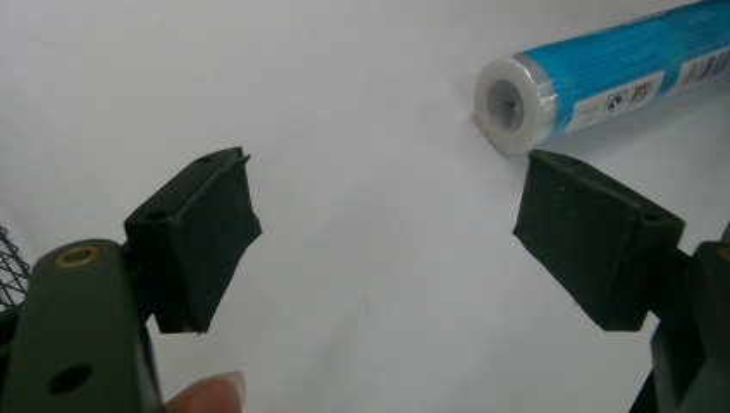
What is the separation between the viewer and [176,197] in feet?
0.262

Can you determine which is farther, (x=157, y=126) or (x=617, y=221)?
(x=157, y=126)

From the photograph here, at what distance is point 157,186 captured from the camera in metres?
0.215

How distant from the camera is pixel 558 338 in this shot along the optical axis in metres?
0.193

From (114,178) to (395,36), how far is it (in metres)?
0.223

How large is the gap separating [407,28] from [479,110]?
10.7 centimetres

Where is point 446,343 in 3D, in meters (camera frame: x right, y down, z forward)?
(0.041, 0.069, 0.187)

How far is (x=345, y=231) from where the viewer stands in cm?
21.2

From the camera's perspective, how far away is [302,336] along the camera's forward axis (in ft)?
0.599

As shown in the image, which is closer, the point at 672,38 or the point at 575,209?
the point at 575,209

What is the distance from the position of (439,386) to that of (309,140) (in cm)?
16.0

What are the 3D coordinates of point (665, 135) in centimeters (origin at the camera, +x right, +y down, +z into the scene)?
(22.0, -5.3, 27.2)

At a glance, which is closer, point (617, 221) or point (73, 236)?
point (617, 221)

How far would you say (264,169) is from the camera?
0.227 metres

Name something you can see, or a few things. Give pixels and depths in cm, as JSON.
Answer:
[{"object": "roll", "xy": [605, 73], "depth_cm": 21.7}]

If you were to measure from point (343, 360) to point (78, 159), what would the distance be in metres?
0.193

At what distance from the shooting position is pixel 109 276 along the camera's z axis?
66 millimetres

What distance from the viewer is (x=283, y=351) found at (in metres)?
0.178
